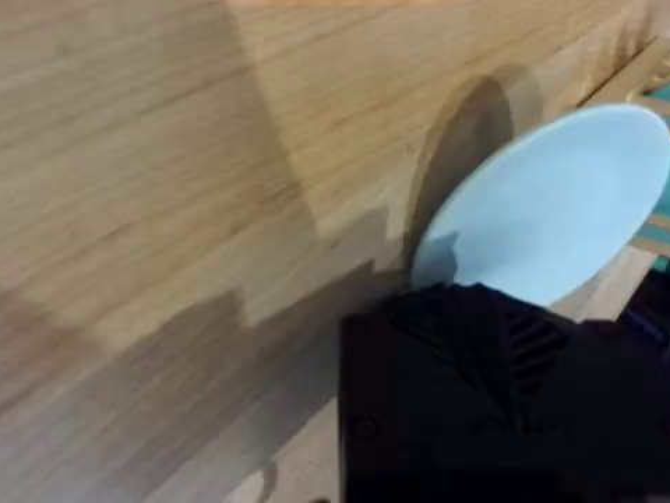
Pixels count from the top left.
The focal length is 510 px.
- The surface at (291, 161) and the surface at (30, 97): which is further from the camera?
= surface at (291, 161)
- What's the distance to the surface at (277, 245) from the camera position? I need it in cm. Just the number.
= 13.2
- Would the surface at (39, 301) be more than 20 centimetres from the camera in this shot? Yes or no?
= No
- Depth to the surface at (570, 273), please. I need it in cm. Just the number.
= 21.3
